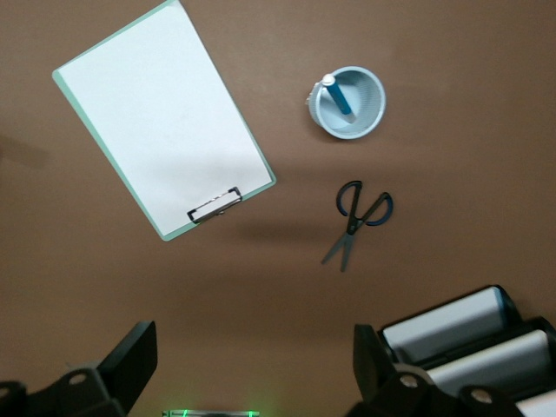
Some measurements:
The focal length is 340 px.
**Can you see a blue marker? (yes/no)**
Yes

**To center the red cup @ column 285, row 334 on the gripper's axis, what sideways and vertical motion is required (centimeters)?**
Not in the image

